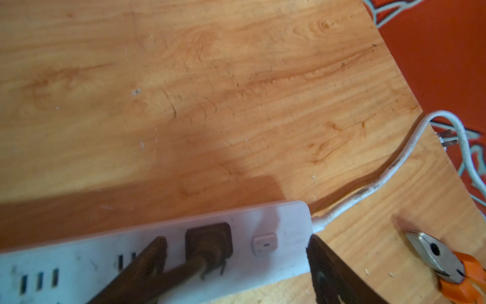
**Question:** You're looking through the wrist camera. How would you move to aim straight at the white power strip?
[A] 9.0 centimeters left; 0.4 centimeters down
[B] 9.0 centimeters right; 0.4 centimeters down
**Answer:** A

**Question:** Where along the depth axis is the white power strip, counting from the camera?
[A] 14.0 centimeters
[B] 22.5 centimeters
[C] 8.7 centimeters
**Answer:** C

